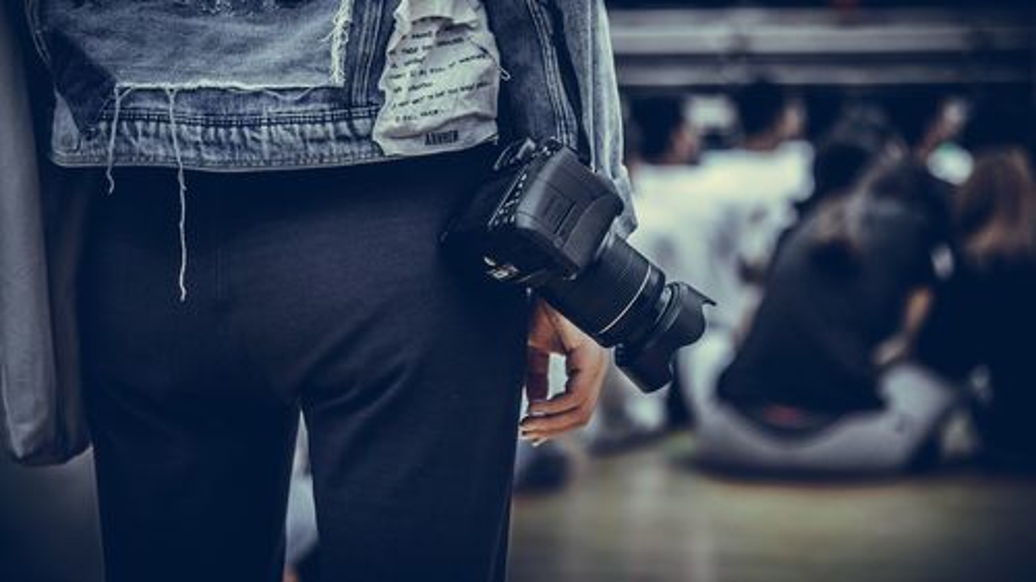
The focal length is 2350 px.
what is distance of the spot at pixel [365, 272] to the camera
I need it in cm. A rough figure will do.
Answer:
182
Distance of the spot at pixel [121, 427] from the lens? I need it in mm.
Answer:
1930
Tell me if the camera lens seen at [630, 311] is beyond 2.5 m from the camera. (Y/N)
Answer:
N
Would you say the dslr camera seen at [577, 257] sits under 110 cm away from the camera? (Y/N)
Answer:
N
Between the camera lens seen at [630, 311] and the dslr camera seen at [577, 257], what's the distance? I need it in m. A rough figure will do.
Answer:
0.10
